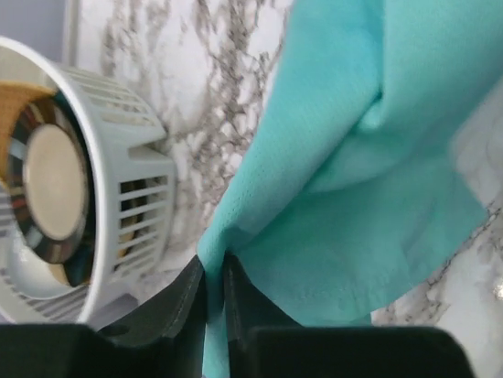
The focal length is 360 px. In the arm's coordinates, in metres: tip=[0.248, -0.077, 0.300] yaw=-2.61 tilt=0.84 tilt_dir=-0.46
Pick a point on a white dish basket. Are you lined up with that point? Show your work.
White dish basket: pixel (119, 124)
Spot straight below the gripper: (365, 187)
Gap right in the image ≈ -0.271 m
Gap up in the image ≈ 0.071 m
Image right, in the arm's axes = (cos(yaw), sin(yaw)) = (cos(-2.61), sin(-2.61)) = (-0.862, -0.507)
Image up, in the arm's axes = (-sin(yaw), cos(yaw)) = (0.507, -0.862)
Move = gap right · image right + gap up · image up = -0.271 · (-0.862, -0.507) + 0.071 · (0.507, -0.862) = (0.270, 0.076) m
New position = tip + move = (0.248, -0.077) + (0.270, 0.076) = (0.518, -0.001) m
Length of the move = √(0.270² + 0.076²) = 0.280 m
Lined up (within 0.02 m)? 0.280 ≥ 0.02, so no
